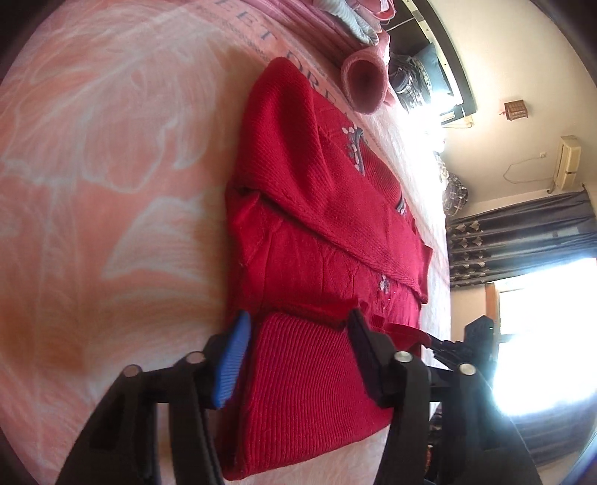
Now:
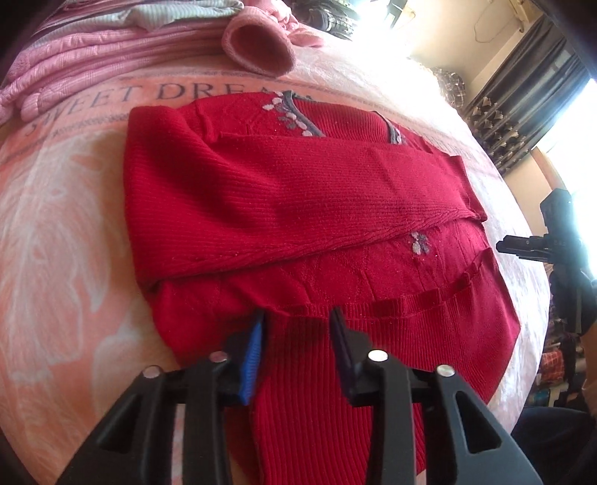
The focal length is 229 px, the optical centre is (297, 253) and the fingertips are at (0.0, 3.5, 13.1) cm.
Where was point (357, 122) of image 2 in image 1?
[386, 182]
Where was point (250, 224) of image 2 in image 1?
[311, 200]
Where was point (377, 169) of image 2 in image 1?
[384, 220]
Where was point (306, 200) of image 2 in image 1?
[345, 210]
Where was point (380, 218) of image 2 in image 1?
[373, 252]
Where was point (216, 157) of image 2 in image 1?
[318, 143]
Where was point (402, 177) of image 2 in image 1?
[394, 236]
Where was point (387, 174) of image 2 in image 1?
[388, 228]
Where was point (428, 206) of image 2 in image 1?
[399, 265]
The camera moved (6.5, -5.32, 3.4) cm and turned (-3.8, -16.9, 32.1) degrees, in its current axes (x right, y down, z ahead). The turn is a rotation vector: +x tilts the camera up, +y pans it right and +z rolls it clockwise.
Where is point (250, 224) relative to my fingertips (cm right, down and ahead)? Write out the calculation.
Same point in image 1: (311, 200)
Lens distortion: small
Corrected for the turn = (311, 200) rotated by (3.8, 16.9, -32.1) degrees = (342, 163)
Parallax in x = 342 - 250 = 92 px
Pixels from centre = 342 - 297 = 45 px
Depth = (focal length * move right - pixels from centre * move ahead) / parallax = (229 * 6.5 - 45 * 3.4) / 92 = (1488.5 - 153) / 92 = 1335.5 / 92 = 14.5 cm
Right of the camera = (x - centre x) * depth / focal length = (250 - 297) * 14.5 / 229 = -3.0 cm
Down from the camera = (y - centre y) * depth / focal length = (224 - 253) * 14.5 / 229 = -1.8 cm
Offset = (right, down, depth) - fingertips = (-3.0, -1.8, 14.5) - (0.0, 3.5, 13.1) = (-3.0, -5.3, 1.4) cm
Is that point where the fingertips would close? no
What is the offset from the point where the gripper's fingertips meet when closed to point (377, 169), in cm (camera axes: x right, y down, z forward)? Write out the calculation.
Same point in image 1: (384, 220)
Lens distortion: small
Corrected for the turn = (384, 220) rotated by (3.8, 16.9, -32.1) degrees = (429, 129)
Parallax in x = 429 - 377 = 52 px
Pixels from centre = 429 - 297 = 132 px
Depth = (focal length * move right - pixels from centre * move ahead) / parallax = (229 * 6.5 - 132 * 3.4) / 52 = (1488.5 - 448.8) / 52 = 1039.7 / 52 = 20.0 cm
Right of the camera ≈ 7.6 cm
Down from the camera ≈ -8.1 cm
Offset = (right, down, depth) - fingertips = (7.6, -8.1, 20.0) - (0.0, 3.5, 13.1) = (7.6, -11.6, 6.9) cm
Is that point where the fingertips would close? no
